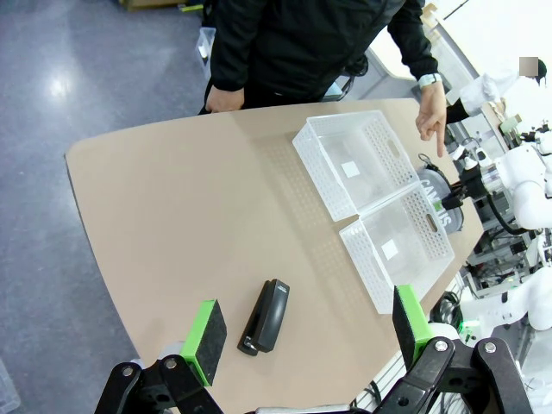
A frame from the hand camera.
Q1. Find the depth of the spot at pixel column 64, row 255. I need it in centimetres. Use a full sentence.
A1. The estimated depth of the spot at pixel column 64, row 255 from the camera is 106.7 cm.

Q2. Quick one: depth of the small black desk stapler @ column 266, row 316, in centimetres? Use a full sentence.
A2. In this image, the depth of the small black desk stapler @ column 266, row 316 is roughly 42.4 cm.

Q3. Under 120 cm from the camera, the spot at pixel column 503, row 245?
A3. No.

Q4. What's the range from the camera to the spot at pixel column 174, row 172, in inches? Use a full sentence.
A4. The spot at pixel column 174, row 172 appears at a camera distance of 19.1 in.

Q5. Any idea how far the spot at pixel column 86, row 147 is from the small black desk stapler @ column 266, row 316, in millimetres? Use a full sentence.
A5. The spot at pixel column 86, row 147 and the small black desk stapler @ column 266, row 316 sit about 374 mm from each other.

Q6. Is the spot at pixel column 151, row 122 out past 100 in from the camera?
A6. No.

